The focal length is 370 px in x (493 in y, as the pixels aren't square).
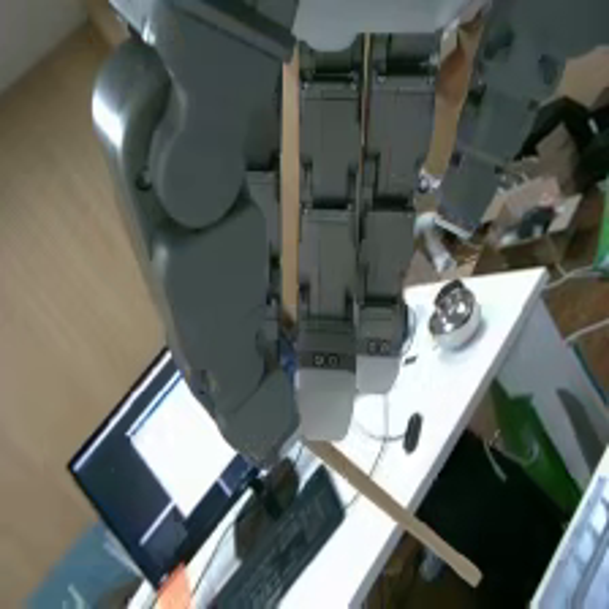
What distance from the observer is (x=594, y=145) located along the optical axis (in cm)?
202.7

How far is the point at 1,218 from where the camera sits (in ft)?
7.577

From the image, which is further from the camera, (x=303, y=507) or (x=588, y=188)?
(x=588, y=188)

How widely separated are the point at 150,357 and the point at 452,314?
7.157 feet

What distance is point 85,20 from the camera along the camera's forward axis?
238.2 centimetres

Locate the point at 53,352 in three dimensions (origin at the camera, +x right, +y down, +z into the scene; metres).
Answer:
(-1.630, 0.234, 2.357)

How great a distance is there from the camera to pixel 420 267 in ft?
7.596

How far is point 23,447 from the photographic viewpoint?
231.4cm

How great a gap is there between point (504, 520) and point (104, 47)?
2.879 m

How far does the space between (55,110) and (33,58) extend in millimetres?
251

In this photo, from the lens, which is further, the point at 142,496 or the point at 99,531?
the point at 99,531

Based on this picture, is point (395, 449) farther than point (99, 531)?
No

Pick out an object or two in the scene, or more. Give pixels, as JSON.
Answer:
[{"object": "wooden chopstick", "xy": [395, 512]}]

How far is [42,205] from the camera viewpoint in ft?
7.704

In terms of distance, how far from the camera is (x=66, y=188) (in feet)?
7.783

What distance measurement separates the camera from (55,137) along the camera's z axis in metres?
2.363

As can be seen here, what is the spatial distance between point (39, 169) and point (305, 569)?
258.3 cm

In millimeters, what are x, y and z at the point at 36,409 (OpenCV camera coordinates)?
(-1718, 504, 2333)
